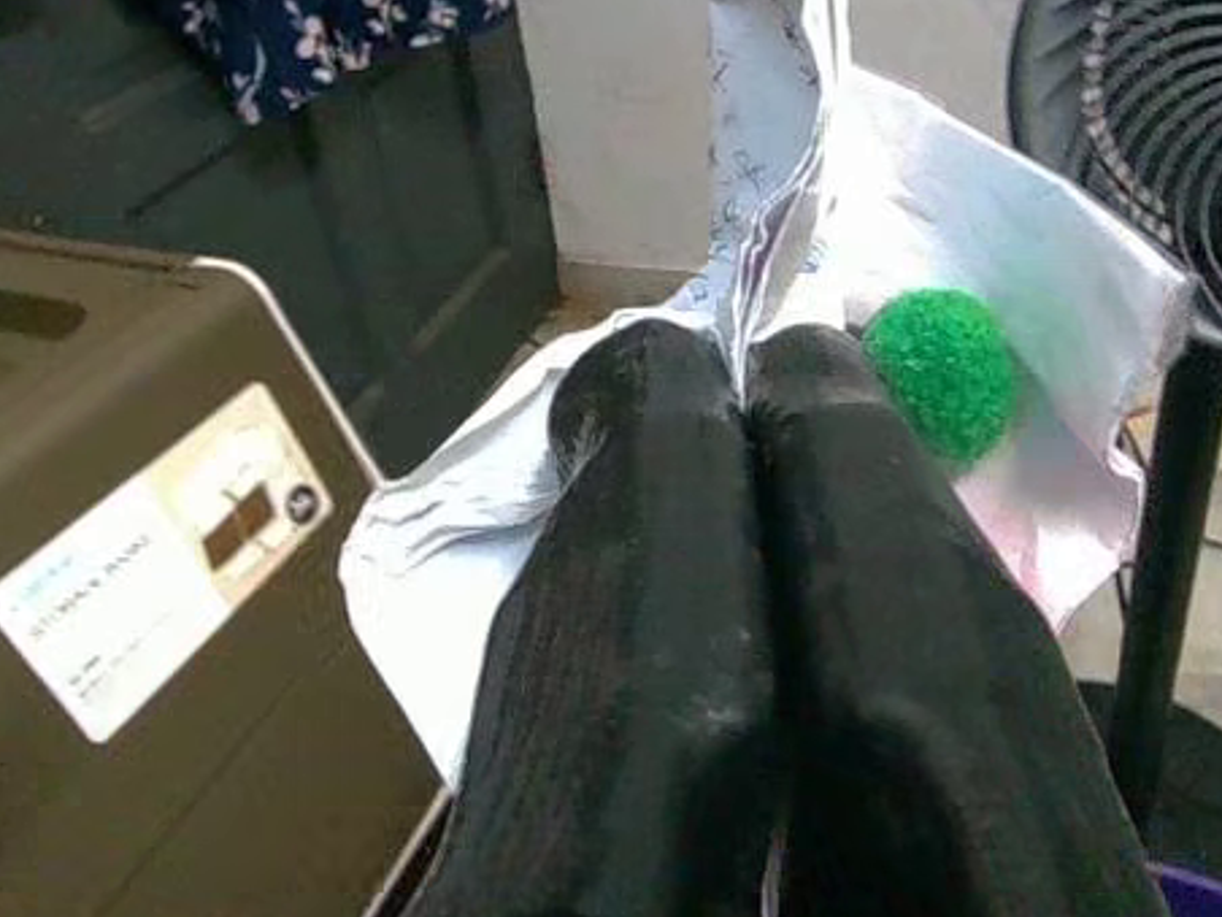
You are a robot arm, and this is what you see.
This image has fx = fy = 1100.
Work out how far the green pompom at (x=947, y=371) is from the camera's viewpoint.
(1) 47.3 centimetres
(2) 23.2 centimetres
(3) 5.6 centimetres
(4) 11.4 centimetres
4

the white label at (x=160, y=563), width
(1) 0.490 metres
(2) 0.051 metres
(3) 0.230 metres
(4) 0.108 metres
2

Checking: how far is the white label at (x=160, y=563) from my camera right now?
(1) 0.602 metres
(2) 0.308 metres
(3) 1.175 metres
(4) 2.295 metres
2

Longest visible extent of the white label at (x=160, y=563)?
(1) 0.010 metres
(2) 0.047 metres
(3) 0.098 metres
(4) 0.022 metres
3

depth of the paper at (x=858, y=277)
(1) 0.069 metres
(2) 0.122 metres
2

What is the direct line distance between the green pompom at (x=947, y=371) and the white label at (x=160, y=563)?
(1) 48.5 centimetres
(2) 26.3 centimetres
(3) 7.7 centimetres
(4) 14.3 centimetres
2

